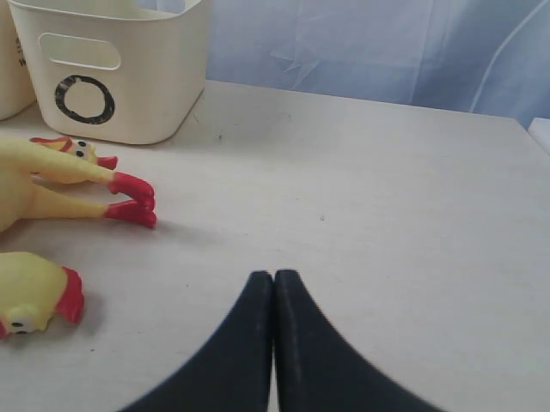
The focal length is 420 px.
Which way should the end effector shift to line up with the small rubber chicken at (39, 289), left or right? left
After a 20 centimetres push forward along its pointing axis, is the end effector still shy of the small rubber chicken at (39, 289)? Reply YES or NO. NO
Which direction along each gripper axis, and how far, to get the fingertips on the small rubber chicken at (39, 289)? left 15.0 centimetres, then down 8.7 centimetres, then forward 13.7 centimetres
